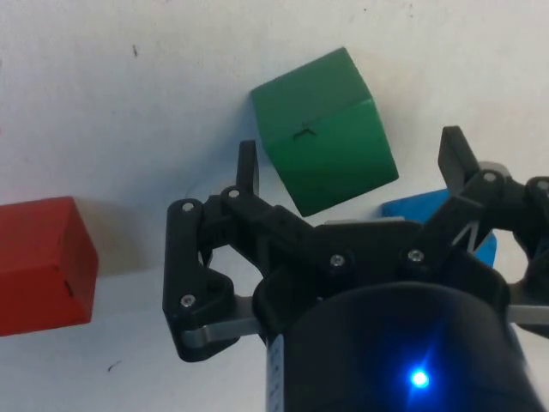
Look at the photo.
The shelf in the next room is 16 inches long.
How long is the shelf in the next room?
16 inches
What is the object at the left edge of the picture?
It is a red block, partly cut off by the edge of the picture.
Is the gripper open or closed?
The gripper is open, with its two fingers spread apart.
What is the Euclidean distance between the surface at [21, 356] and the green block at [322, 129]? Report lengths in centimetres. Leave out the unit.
28.1
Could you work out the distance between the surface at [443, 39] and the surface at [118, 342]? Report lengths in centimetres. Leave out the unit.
28.7
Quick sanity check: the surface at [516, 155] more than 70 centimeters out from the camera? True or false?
false
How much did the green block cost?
The photo doesn't show the price of the green block, so I can't tell.
